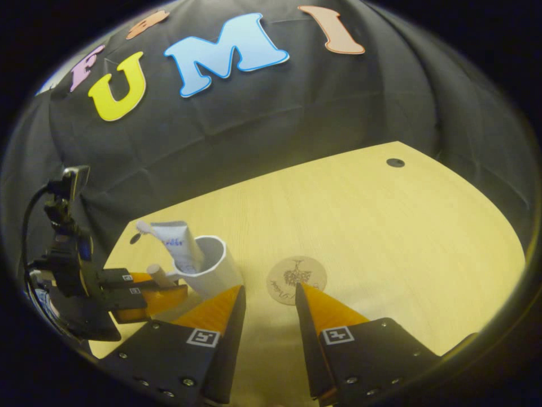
| camera proximity the light wooden desktop at x=370, y=226 vs the cup at x=212, y=275 | The cup |
| lens-to-coaster at x=296, y=279 distance | 9.9 inches |
| more distant: the spot at x=294, y=140 or the spot at x=227, y=105 | The spot at x=294, y=140 |
